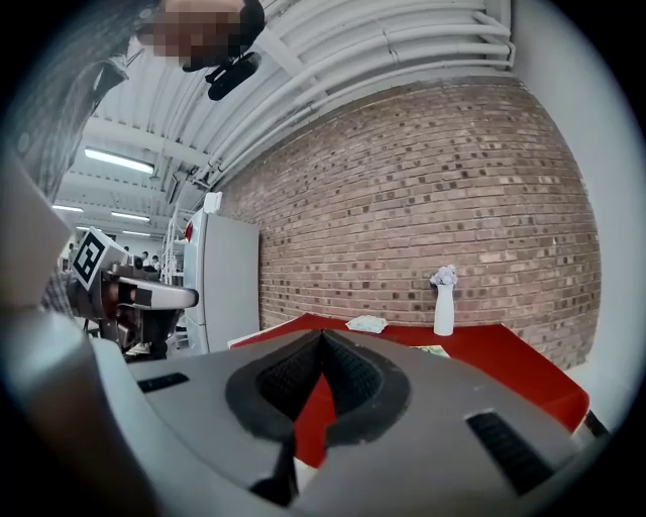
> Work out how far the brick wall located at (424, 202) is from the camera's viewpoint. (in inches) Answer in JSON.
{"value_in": 28.8}
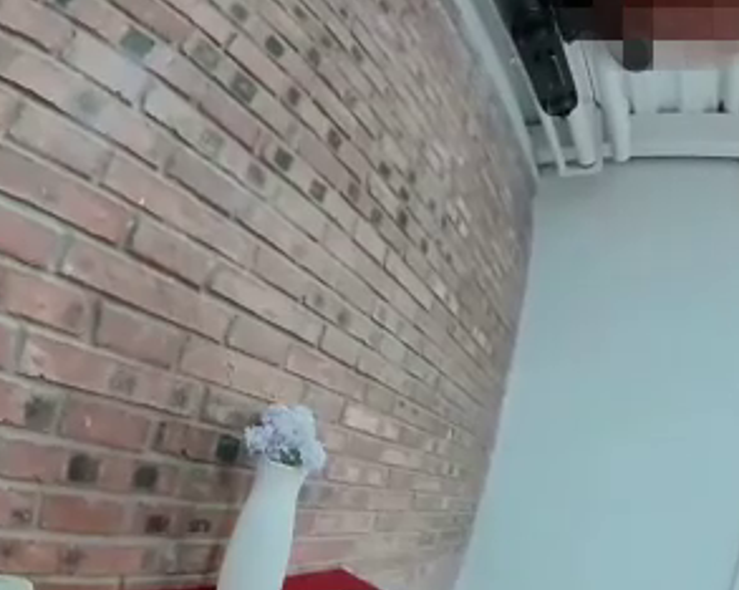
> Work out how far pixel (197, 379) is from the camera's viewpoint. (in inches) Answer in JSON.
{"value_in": 19.0}
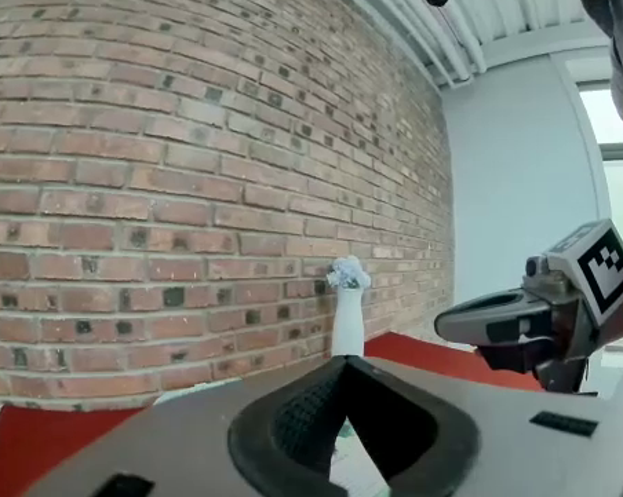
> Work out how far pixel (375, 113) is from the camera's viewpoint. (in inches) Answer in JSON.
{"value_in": 31.4}
